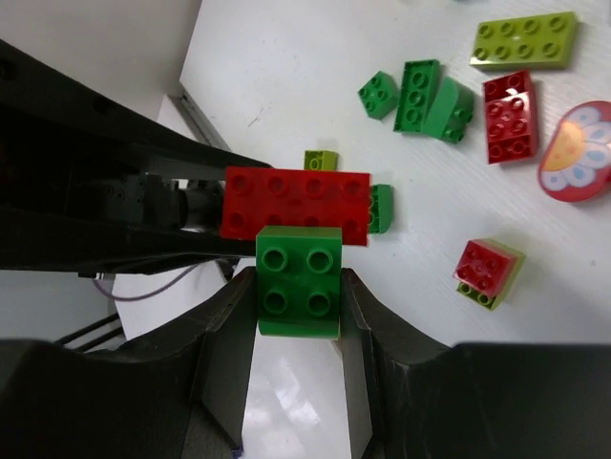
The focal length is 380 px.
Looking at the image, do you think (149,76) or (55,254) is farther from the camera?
(149,76)

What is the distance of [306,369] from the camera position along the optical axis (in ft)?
1.519

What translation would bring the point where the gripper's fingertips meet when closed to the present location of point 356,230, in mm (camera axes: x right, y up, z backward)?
(24, 17, -9)

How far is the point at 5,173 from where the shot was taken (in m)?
0.141

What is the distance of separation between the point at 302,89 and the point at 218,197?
0.215 metres

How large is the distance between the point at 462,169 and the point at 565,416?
31.3 centimetres

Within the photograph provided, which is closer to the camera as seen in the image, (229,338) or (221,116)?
(229,338)

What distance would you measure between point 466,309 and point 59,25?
691 mm

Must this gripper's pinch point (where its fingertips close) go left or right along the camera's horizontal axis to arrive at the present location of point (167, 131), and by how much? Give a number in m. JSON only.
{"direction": "left", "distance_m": 0.059}

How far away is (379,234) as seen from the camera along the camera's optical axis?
0.382 m

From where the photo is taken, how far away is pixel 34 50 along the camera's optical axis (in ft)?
1.881

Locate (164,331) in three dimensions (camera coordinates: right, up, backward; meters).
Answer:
(-0.033, -0.023, -0.083)

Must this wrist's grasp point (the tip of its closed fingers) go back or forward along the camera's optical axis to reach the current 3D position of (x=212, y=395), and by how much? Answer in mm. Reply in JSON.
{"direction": "back", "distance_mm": 70}

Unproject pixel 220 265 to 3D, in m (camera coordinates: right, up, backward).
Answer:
(-0.155, -0.063, -0.618)

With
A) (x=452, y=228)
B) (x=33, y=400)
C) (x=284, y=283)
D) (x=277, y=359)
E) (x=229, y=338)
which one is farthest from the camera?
(x=277, y=359)

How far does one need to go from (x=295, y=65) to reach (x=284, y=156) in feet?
0.371

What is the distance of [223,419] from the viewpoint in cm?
9.1

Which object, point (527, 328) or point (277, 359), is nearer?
point (527, 328)

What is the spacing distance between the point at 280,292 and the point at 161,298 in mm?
740

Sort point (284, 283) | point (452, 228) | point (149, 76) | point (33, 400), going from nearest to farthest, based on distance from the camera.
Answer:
point (33, 400) < point (284, 283) < point (452, 228) < point (149, 76)

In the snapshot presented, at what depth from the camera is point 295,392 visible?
48.1 centimetres

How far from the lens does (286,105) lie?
0.480 m

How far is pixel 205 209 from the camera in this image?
1.835 ft

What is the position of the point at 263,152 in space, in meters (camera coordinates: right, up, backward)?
(-0.071, 0.103, -0.521)

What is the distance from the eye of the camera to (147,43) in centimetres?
65.1

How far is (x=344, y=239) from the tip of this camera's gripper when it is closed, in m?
0.025

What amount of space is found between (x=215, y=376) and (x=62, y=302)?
6.949ft
